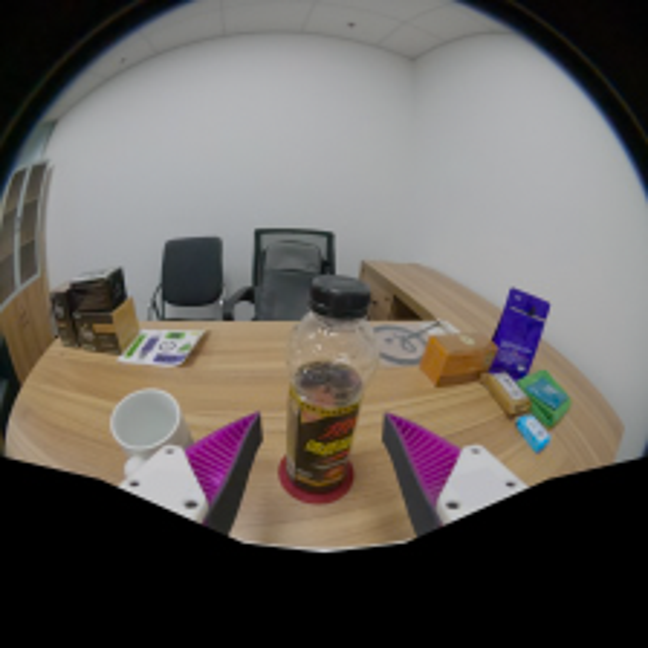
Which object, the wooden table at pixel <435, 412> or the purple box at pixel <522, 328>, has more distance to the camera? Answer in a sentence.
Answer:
For the wooden table at pixel <435, 412> versus the purple box at pixel <522, 328>, the deeper object is the purple box.
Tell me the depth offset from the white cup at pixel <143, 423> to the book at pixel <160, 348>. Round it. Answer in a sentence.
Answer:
The book at pixel <160, 348> sits deeper in the scene than the white cup at pixel <143, 423>, by 22 cm.
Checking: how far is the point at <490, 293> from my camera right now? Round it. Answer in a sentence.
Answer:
Judging by eye, the point at <490, 293> is 102 cm from the camera.
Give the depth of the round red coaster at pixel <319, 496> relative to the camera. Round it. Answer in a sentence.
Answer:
In this image, the depth of the round red coaster at pixel <319, 496> is roughly 23 cm.
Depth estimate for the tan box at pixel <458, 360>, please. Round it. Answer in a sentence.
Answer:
The tan box at pixel <458, 360> sits 41 cm from the camera.
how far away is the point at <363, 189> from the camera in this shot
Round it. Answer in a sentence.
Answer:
The estimated depth of the point at <363, 189> from the camera is 156 cm.
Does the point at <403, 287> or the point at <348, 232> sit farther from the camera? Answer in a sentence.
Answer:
Out of the point at <403, 287> and the point at <348, 232>, the one further from the camera is the point at <348, 232>.
